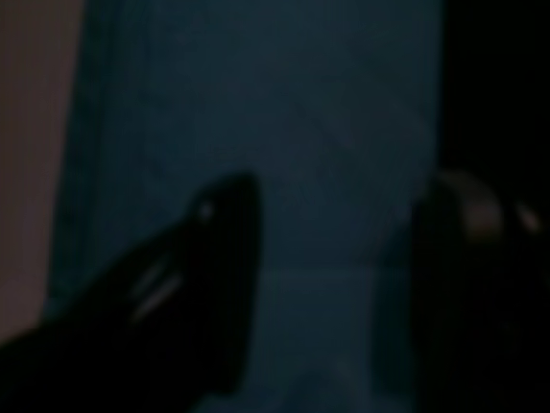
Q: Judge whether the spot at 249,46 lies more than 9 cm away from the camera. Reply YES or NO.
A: YES
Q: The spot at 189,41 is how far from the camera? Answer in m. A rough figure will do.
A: Roughly 0.20 m
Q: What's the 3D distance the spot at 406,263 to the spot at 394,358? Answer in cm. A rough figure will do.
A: Roughly 3 cm
